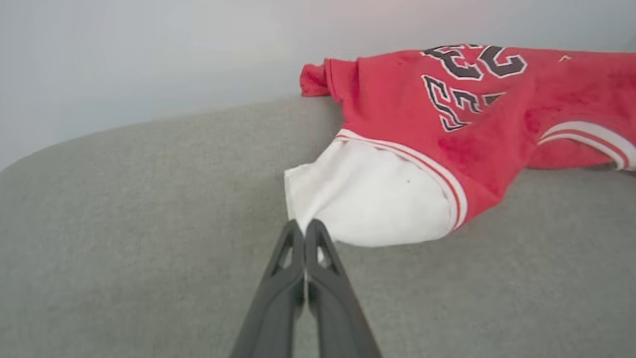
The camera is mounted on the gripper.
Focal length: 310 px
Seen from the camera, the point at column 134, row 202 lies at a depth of 24.0 cm.
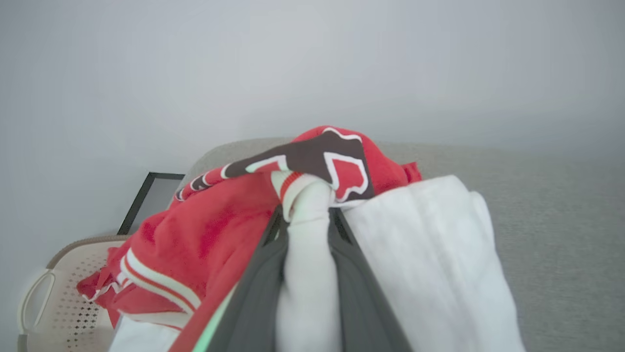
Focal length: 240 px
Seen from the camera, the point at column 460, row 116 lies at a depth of 36.7 cm.
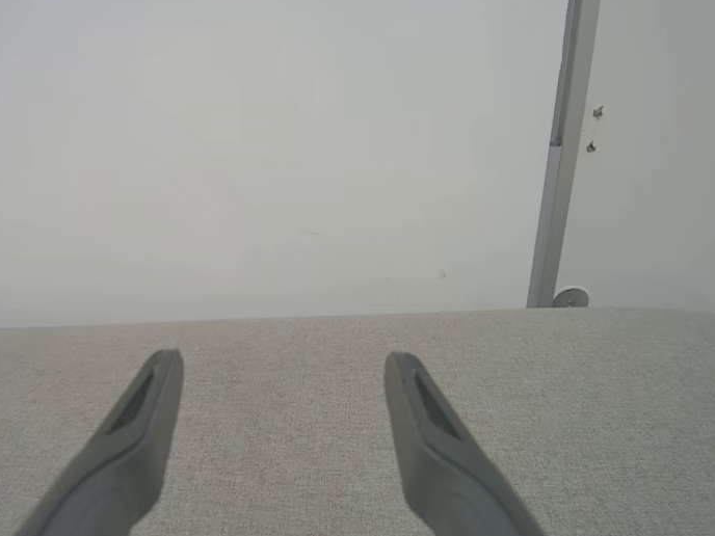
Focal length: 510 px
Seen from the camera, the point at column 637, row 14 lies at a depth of 57.0 cm.
